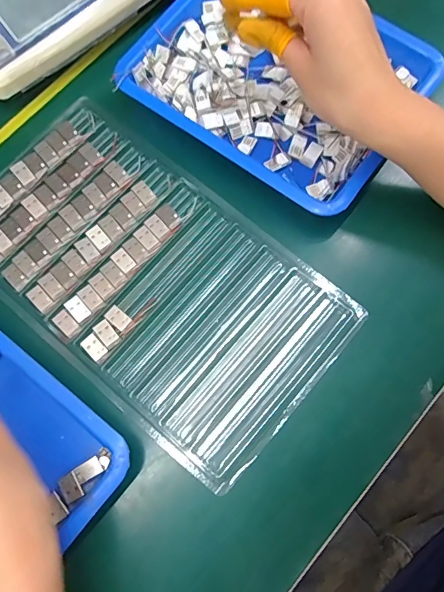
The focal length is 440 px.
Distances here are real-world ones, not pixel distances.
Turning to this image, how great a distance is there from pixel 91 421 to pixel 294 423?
0.136m

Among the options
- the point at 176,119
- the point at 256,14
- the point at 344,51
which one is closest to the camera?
the point at 344,51

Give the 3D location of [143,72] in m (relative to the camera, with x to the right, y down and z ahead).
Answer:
(-0.063, -0.179, 0.371)

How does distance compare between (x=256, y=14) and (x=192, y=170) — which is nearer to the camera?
(x=256, y=14)

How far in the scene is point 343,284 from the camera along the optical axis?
33.0 centimetres

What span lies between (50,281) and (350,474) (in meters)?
0.255

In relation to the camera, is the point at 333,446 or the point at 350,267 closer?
the point at 333,446

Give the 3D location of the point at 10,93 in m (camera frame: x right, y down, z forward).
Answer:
(-0.166, -0.158, 0.365)

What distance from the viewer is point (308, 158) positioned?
0.354 meters

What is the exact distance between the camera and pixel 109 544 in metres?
0.290

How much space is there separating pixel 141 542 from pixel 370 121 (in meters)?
0.314

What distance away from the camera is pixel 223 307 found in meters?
0.331

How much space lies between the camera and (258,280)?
333 mm

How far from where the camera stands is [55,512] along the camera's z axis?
0.939 ft

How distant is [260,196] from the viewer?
35.3 cm

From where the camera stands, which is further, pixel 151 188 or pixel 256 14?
pixel 151 188

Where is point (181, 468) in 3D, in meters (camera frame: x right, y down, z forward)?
(-0.028, 0.119, 0.296)

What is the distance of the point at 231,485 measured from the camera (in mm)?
291

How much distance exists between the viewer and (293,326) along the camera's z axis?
1.061ft

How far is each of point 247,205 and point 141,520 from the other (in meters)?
0.241

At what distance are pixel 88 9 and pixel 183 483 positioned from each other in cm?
36.8

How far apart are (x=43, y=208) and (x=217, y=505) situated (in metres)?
0.256

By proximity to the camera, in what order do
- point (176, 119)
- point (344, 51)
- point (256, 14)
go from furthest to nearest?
point (176, 119)
point (256, 14)
point (344, 51)
